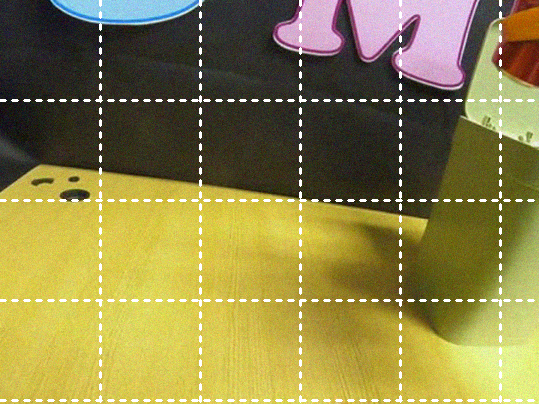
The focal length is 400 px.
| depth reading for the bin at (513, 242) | 14.9 inches |
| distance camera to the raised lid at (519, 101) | 19.1 inches |
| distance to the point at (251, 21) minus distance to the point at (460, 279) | 5.2 inches |
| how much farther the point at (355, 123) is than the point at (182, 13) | 4.6 inches |
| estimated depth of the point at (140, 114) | 25.9 inches |
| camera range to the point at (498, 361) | 16.9 inches |
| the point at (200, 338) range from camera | 15.4 inches |
